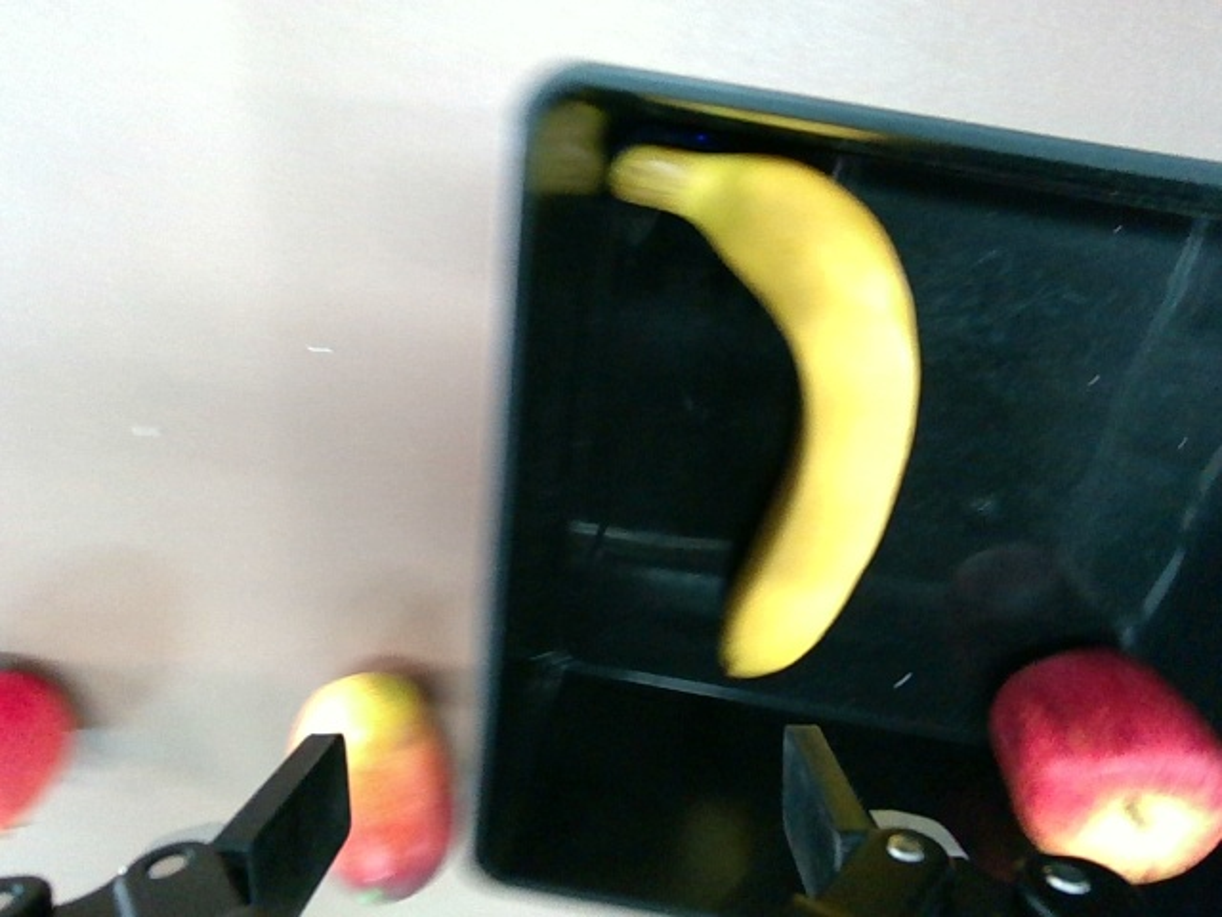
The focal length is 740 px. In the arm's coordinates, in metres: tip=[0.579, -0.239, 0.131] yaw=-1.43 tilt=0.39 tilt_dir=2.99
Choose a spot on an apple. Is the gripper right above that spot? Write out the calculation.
Apple: pixel (1110, 763)
Where the gripper would land: (630, 469)
Gap right in the image ≈ 0.176 m
Gap up in the image ≈ -0.086 m
Image right, in the arm's axes = (cos(yaw), sin(yaw)) = (cos(-1.43), sin(-1.43)) = (0.140, -0.990)
Image up, in the arm's axes = (-sin(yaw), cos(yaw)) = (0.990, 0.140)
Move = gap right × image right + gap up × image up = 0.176 × (0.140, -0.990) + (-0.086) × (0.990, 0.140) = (-0.060, -0.186) m
New position = tip + move = (0.579, -0.239) + (-0.060, -0.186) = (0.519, -0.425) m
Distance to move = √((-0.060)² + (-0.186)²) = 0.195 m
Lined up (within 0.02 m)? 0.195 ≥ 0.02, so no
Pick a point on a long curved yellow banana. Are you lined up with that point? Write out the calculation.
Long curved yellow banana: pixel (799, 239)
Where the gripper would land: (630, 469)
Gap right in the image ≈ 0.053 m
Gap up in the image ≈ 0.089 m
Image right, in the arm's axes = (cos(yaw), sin(yaw)) = (cos(-1.43), sin(-1.43)) = (0.140, -0.990)
Image up, in the arm's axes = (-sin(yaw), cos(yaw)) = (0.990, 0.140)
Move = gap right × image right + gap up × image up = 0.053 × (0.140, -0.990) + 0.089 × (0.990, 0.140) = (0.096, -0.040) m
New position = tip + move = (0.579, -0.239) + (0.096, -0.040) = (0.675, -0.279) m
Distance to move = √(0.096² + (-0.040)²) = 0.104 m
Lined up (within 0.02 m)? 0.104 ≥ 0.02, so no
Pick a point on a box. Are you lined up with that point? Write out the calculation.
Box: pixel (1058, 514)
Where the gripper would land: (630, 469)
Gap right in the image ≈ 0.161 m
Gap up in the image ≈ -0.014 m
Image right, in the arm's axes = (cos(yaw), sin(yaw)) = (cos(-1.43), sin(-1.43)) = (0.140, -0.990)
Image up, in the arm's axes = (-sin(yaw), cos(yaw)) = (0.990, 0.140)
Move = gap right × image right + gap up × image up = 0.161 × (0.140, -0.990) + (-0.014) × (0.990, 0.140) = (0.009, -0.161) m
New position = tip + move = (0.579, -0.239) + (0.009, -0.161) = (0.588, -0.400) m
Distance to move = √(0.009² + (-0.161)²) = 0.161 m
Lined up (within 0.02 m)? 0.161 ≥ 0.02, so no
